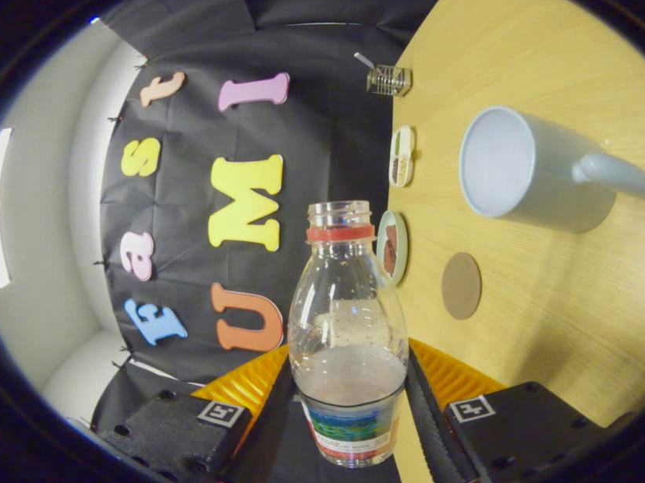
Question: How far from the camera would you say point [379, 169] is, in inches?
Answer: That's 30.1 inches.

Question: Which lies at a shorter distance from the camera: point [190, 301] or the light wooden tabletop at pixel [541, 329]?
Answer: Going with the light wooden tabletop at pixel [541, 329].

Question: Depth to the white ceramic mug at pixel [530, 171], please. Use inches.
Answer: 3.5 inches.

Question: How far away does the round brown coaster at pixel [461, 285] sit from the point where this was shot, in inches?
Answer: 12.9 inches, roughly.

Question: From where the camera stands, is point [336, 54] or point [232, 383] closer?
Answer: The closer one is point [232, 383].

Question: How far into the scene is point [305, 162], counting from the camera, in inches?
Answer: I'd estimate 31.1 inches.

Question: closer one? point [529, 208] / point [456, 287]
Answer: That would be point [529, 208].

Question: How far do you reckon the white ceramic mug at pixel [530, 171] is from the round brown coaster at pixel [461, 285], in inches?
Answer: About 11.1 inches apart.

